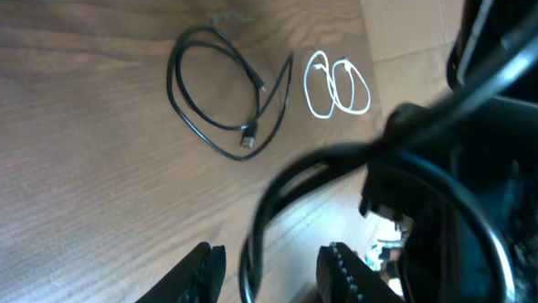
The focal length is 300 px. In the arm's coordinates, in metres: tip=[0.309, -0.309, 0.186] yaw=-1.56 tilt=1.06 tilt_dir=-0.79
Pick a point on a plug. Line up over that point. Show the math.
Plug: at (248, 135)
Going straight down, the gripper lands at: (56, 230)
Gap right in the picture ≈ 0.187 m
Gap up in the picture ≈ 0.110 m
Picture right, in the arm's axes = (cos(yaw), sin(yaw)) = (cos(-1.56), sin(-1.56)) = (0.011, -1.000)
Picture up, in the arm's axes = (-sin(yaw), cos(yaw)) = (1.000, 0.011)
Move = gap right * picture right + gap up * picture up = 0.187 * (0.011, -1.000) + 0.110 * (1.000, 0.011) = (0.112, -0.186) m
Goal = tip + move = (0.309, -0.309) + (0.112, -0.186) = (0.421, -0.495) m
Distance to move = sqrt(0.112^2 + (-0.186)^2) = 0.217 m
Lined up before moving (within 0.02 m)? 0.217 >= 0.02, so no
